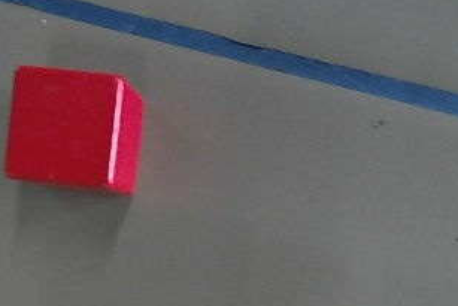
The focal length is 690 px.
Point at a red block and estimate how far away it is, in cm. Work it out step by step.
Position in the image: (75, 130)
Endpoints: (9, 122), (140, 136)
Span in pixels = sqrt((140 - 9)^2 + (136 - 122)^2) = 132 px
True span: about 6.1 cm
Distance from the camera = focal length * true span / span in pixels = 690 * 6.1 / 132 = 31.9 cm
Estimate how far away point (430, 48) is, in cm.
32.5
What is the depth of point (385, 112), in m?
0.33
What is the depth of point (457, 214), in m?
0.32
